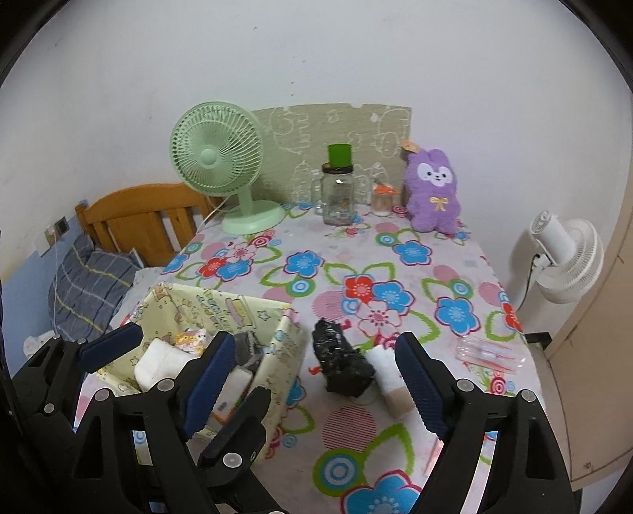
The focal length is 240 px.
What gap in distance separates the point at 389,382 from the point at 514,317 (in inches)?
10.53

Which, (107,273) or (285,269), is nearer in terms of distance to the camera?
(285,269)

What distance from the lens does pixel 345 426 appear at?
22.5cm

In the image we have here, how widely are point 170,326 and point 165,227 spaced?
697 millimetres

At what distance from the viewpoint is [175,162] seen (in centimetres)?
43.9

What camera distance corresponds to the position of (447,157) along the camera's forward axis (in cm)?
53.5

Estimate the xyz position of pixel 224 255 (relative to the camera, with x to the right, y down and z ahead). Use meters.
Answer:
(-0.195, -0.033, 0.505)

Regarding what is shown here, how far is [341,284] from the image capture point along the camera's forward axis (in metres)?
0.406

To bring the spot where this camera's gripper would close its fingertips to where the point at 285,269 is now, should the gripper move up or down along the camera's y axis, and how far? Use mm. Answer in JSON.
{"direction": "up", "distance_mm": 39}

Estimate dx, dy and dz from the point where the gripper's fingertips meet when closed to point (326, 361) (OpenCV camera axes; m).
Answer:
(0.012, 0.069, 0.143)

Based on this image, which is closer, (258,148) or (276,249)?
(258,148)

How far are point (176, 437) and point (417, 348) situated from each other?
98mm

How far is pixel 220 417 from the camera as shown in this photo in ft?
0.540

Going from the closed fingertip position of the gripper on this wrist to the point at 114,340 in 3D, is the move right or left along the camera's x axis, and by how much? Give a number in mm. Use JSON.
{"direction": "left", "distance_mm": 129}

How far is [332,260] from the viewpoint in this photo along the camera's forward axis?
0.461 m

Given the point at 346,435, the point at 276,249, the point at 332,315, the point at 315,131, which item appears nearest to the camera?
the point at 346,435

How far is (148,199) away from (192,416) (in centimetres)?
91.6

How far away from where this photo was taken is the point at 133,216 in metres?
0.774

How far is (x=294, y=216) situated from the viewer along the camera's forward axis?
62.6 cm

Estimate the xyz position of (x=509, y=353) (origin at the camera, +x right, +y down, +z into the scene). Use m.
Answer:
(0.257, 0.109, 0.232)

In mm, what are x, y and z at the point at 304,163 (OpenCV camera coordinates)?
(-27, -295, 622)

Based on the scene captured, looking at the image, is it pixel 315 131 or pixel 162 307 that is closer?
pixel 162 307

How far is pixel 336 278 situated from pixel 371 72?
1.671ft

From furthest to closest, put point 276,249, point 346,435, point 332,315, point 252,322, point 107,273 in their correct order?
point 107,273 > point 276,249 > point 332,315 > point 252,322 > point 346,435

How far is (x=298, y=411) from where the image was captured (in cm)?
24.3

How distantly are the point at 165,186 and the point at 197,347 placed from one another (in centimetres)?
65.8

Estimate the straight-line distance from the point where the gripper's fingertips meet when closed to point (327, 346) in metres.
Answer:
0.163
